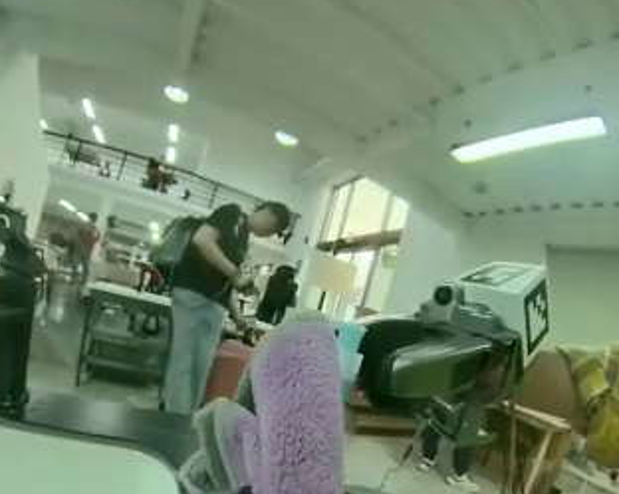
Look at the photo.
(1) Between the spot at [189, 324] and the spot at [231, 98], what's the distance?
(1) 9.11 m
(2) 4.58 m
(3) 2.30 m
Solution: (3)
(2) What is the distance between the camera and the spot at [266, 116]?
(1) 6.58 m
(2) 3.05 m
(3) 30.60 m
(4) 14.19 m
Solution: (2)
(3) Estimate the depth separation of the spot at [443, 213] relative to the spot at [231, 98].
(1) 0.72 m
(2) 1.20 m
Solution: (2)
